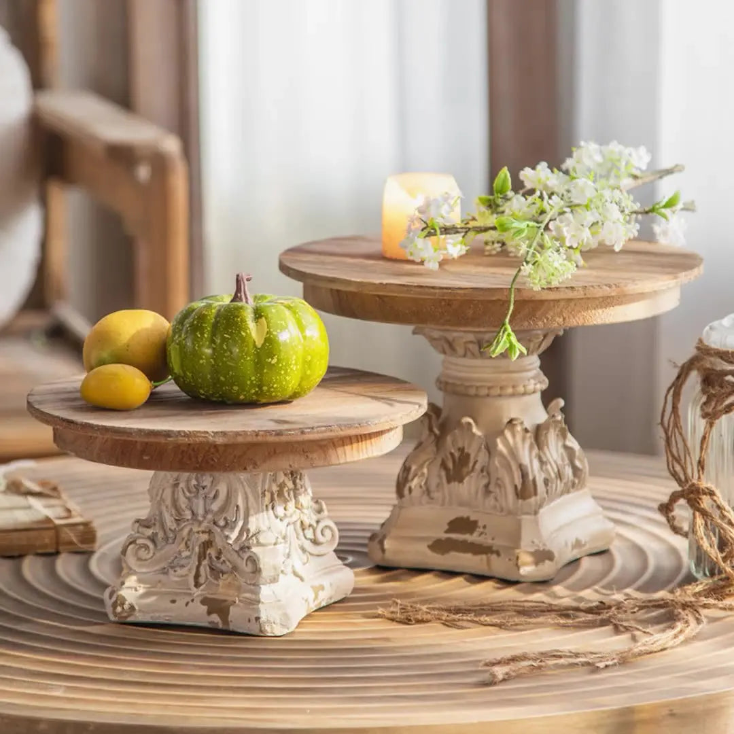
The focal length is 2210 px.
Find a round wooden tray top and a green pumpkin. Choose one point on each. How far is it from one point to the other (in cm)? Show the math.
Round wooden tray top: pixel (488, 287), depth ~ 149.1 cm
Green pumpkin: pixel (247, 348), depth ~ 140.7 cm
Offset across the image ~ 16.4 cm
Depth offset = 149.1 - 140.7 = 8.4 cm
Distance = sqrt(offset across the image**2 + depth offset**2) = sqrt(16.4**2 + 8.4**2) = 18.4 cm
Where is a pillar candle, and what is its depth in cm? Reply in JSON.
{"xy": [407, 204], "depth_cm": 163.5}
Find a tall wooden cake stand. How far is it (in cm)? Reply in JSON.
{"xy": [488, 404], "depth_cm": 159.8}
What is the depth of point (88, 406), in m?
1.429
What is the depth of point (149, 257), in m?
2.123
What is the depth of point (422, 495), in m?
1.610
